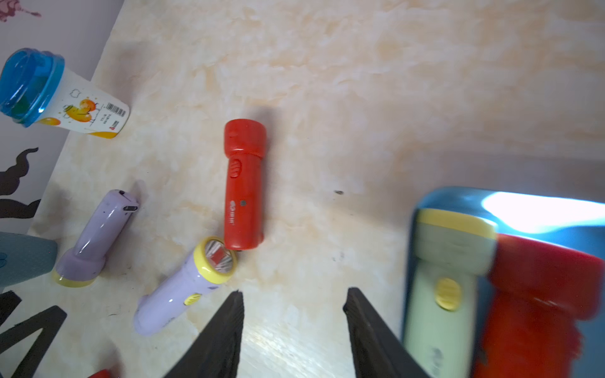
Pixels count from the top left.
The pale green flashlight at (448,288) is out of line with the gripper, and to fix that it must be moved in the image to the left.
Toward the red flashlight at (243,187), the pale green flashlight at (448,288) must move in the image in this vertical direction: up.
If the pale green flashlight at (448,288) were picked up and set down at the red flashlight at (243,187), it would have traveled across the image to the left.
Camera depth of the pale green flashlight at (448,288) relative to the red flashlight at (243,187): closer.
